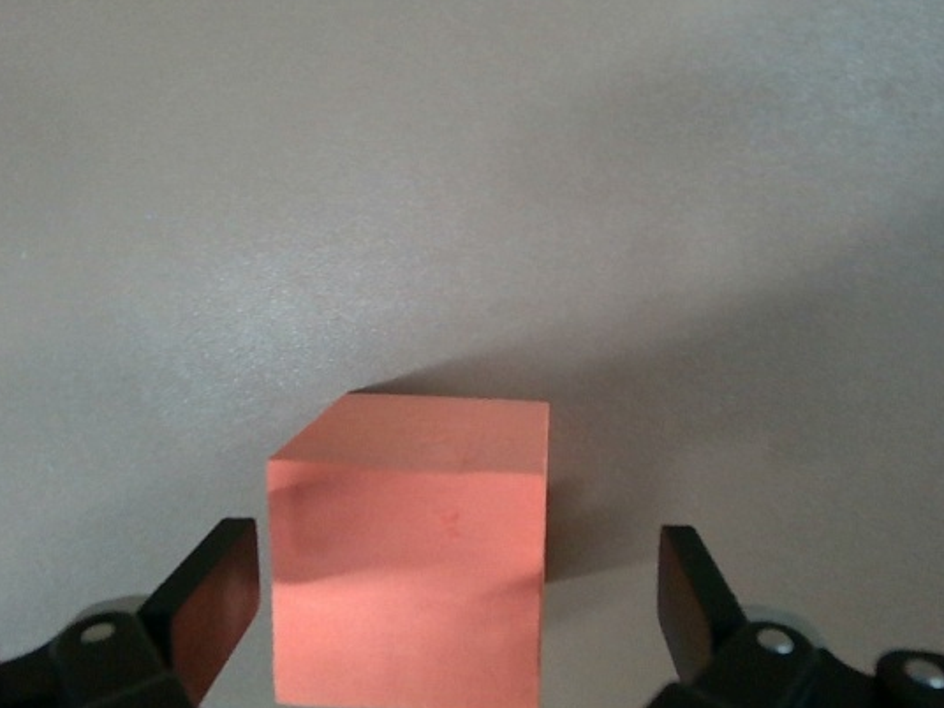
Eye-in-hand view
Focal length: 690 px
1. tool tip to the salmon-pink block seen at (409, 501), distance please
about 3 cm
